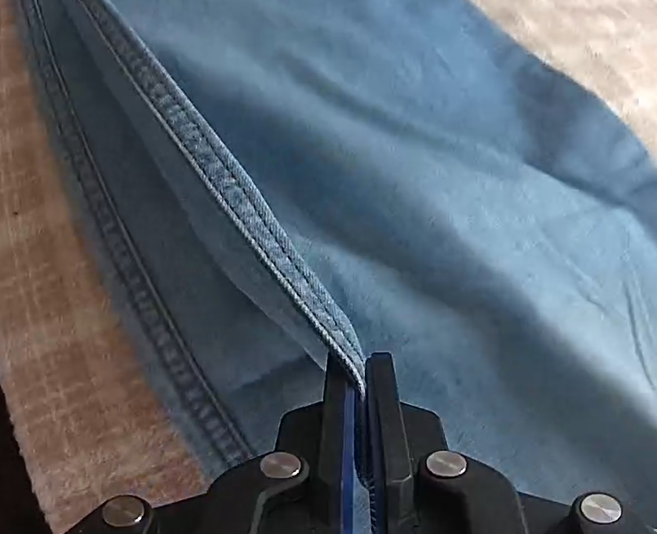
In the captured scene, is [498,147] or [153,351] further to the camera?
[498,147]

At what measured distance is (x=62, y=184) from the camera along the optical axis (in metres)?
0.18

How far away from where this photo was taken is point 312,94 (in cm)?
20.4

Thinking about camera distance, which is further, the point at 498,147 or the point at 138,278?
the point at 498,147

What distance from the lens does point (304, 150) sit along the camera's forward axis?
0.18 metres

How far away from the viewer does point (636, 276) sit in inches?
7.24

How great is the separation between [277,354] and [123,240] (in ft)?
0.23

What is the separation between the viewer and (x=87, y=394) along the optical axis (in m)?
0.15

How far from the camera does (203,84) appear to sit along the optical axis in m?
0.20

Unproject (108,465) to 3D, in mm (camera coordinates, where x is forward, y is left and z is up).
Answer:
(141, 70, -64)

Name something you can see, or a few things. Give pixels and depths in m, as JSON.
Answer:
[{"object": "bed", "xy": [629, 55], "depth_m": 0.277}, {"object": "pants", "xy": [424, 125], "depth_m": 0.204}]

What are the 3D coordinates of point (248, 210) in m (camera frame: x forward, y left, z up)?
(0.132, 0.021, 0.015)

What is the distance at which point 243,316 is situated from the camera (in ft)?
0.54

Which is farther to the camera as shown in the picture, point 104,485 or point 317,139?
point 317,139

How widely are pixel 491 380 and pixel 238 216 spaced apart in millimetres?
96

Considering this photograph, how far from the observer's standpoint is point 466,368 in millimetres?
158

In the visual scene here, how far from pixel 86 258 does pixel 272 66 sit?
4.52 inches

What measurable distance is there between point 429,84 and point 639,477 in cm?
19.2
